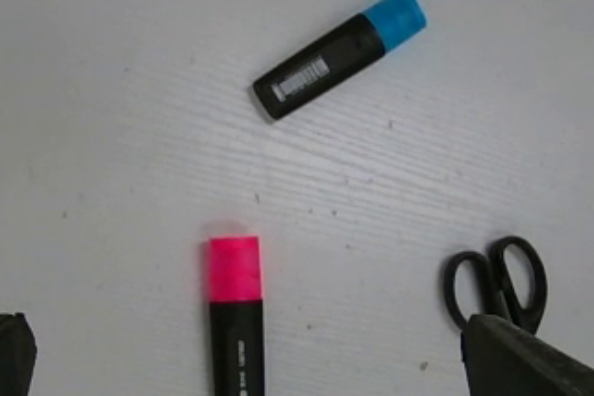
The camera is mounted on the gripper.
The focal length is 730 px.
1. To tow the scissors at pixel (498, 295) toward the nearer side edge of the picture, do you pull it right?
yes
2. Along the camera's left-right direction, which way would the pink highlighter at pixel (235, 258) have to move to get farther from the scissors at pixel (498, 295): left or right?
left
3. Listing the pink highlighter at pixel (235, 258) and the blue-capped black marker at pixel (341, 54) by position from left to right, someone accidentally reversed the order. Which ended up last, the blue-capped black marker at pixel (341, 54) or the pink highlighter at pixel (235, 258)?
the pink highlighter
